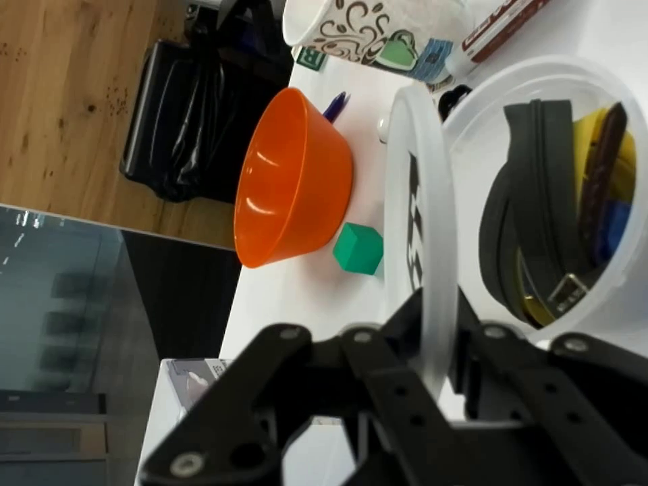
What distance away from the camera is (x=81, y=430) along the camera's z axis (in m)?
5.047

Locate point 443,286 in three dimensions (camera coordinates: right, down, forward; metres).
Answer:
(0.032, 0.011, 0.129)

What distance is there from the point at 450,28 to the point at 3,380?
19.453 ft

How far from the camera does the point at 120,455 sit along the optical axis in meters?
4.615

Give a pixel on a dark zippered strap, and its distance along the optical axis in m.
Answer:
(545,182), 0.179 m

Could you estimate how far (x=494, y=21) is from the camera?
313mm

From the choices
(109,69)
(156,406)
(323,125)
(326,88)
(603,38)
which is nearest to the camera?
(603,38)

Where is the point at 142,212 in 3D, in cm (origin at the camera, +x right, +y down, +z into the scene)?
(-72.3, -12.0, 200.3)

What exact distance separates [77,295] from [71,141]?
3.832 m

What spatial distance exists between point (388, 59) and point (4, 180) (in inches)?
73.52

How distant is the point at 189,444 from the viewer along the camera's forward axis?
0.295 feet

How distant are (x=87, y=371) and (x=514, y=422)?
239.37 inches

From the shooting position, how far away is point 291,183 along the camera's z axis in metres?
0.557

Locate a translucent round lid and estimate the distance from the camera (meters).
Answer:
[441,202], 0.131 meters

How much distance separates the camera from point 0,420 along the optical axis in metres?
4.901

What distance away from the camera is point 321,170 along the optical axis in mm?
423

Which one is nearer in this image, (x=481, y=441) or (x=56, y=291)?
(x=481, y=441)

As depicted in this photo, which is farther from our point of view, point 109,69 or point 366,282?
point 109,69

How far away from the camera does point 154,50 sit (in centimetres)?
167.2
